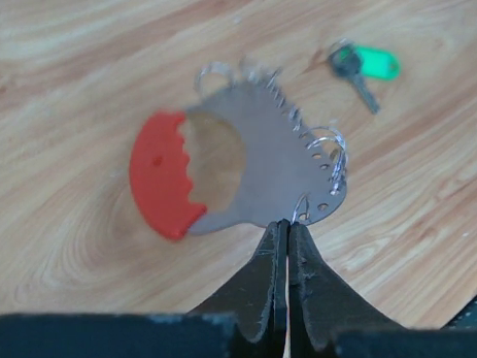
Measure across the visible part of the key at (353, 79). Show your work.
Real size ≈ 4.9 cm
Edges: (338, 48), (369, 109)
Apparent size = √((369 − 338)² + (109 − 48)²) = 68 px
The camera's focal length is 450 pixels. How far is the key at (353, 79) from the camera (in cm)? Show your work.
Distance from the camera = focal length × real size ÷ apparent size = 450 × 4.9 ÷ 68 = 32.4 cm
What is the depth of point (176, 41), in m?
0.28
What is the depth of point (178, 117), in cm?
24.2
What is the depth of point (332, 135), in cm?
30.0
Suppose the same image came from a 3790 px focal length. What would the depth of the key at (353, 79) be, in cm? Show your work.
Distance from the camera = focal length × real size ÷ apparent size = 3790 × 4.9 ÷ 68 = 273.1 cm
